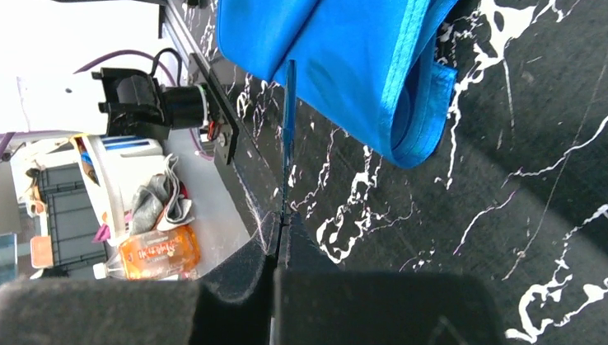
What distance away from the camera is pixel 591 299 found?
0.15m

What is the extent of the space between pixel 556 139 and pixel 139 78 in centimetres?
45.5

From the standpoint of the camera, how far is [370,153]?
0.839 feet

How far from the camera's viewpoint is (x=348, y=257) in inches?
11.76

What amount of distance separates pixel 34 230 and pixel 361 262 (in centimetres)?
298.6

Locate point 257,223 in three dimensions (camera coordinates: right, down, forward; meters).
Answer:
(-0.059, 0.065, 0.455)

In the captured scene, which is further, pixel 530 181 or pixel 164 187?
pixel 164 187

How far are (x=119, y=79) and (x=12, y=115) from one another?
0.12m

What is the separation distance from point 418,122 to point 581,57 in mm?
79

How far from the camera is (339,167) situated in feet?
0.95

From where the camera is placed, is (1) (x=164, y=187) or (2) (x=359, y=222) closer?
(2) (x=359, y=222)

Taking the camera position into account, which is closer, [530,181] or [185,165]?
[530,181]

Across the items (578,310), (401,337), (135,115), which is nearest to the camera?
(401,337)

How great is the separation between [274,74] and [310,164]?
88mm

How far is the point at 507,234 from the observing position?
7.05 inches

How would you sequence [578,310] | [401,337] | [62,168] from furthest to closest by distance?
1. [62,168]
2. [578,310]
3. [401,337]

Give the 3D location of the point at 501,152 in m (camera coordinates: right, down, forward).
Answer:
(0.097, -0.010, 0.175)

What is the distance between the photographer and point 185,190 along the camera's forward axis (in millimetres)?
776

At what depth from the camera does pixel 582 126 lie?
0.14m

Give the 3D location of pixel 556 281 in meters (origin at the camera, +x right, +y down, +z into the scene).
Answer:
(0.116, 0.050, 0.163)

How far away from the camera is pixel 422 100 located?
0.20 m

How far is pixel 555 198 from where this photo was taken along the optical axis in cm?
15.8

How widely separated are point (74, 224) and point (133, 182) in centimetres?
201.1
